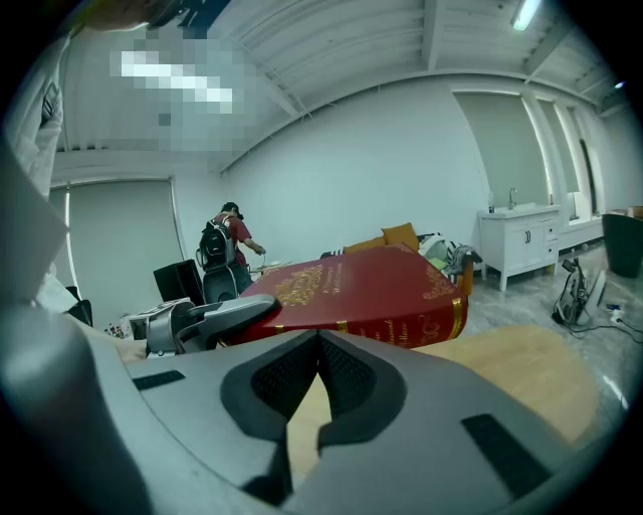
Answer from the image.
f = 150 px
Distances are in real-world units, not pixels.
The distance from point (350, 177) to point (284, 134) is 5 ft.
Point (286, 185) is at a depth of 7 ft.
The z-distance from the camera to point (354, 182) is 6 ft.
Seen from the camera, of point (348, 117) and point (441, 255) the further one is point (348, 117).
